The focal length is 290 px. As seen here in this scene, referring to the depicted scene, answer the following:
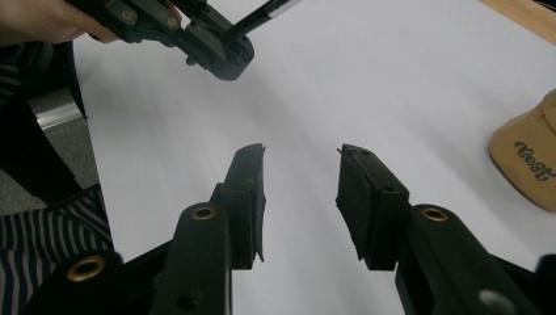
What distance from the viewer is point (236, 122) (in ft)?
0.922

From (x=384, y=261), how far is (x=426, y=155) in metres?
0.205

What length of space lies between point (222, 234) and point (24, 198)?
3.926 ft

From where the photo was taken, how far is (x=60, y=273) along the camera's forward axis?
0.181 ft

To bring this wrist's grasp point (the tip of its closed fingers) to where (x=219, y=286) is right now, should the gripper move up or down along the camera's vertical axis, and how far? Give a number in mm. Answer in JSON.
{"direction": "down", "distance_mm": 16}

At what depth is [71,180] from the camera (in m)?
0.446

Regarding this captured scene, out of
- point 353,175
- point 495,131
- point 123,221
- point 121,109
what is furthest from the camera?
point 121,109

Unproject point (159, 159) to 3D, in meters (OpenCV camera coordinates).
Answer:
(-0.109, 0.002, 0.262)

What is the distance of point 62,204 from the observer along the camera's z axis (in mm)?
437

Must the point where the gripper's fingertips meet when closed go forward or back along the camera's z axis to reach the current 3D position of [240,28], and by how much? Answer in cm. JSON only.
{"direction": "forward", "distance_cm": 4.1}

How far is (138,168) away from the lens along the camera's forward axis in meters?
0.258

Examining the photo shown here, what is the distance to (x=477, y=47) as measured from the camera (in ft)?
1.066

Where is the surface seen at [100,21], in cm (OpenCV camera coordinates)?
(-9.6, -7.4, 15.4)

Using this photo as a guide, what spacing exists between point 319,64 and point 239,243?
0.281 meters

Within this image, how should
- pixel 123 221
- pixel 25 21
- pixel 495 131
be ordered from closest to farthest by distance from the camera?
1. pixel 25 21
2. pixel 123 221
3. pixel 495 131

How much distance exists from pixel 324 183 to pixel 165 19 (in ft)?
0.545

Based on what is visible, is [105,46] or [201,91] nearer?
[201,91]

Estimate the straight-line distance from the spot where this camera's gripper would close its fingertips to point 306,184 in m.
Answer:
0.133

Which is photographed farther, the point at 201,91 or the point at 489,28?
the point at 489,28

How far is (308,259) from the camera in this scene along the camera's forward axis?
0.212 metres

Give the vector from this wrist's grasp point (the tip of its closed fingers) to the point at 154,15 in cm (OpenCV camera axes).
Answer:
(-7.5, -8.3, 4.0)

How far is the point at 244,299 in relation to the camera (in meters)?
0.199

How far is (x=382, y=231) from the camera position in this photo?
7.6cm

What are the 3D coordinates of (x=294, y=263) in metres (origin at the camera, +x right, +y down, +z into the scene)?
(0.012, 0.078, 0.210)

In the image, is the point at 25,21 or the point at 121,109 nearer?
the point at 25,21

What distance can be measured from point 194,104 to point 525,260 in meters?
0.309
